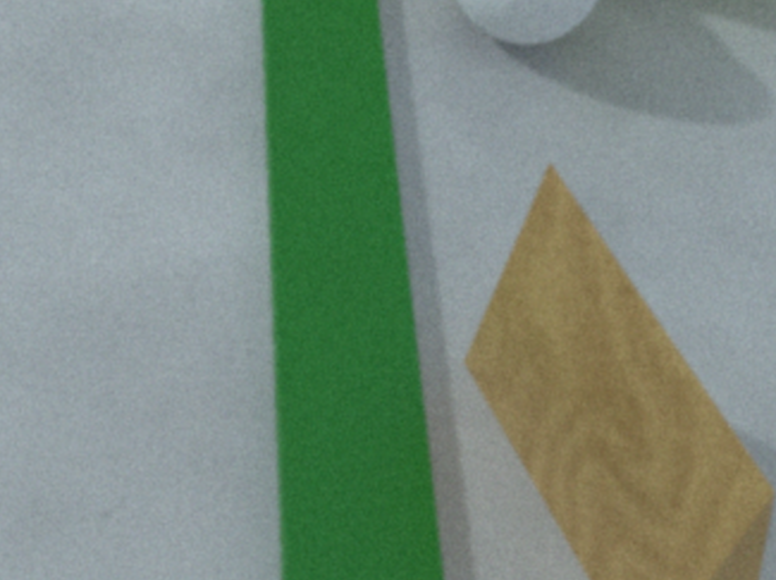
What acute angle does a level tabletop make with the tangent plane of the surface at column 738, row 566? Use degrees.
90 deg
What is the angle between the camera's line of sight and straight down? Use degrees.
44 deg
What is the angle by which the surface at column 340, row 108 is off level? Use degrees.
0 deg
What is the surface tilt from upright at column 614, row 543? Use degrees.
0 deg
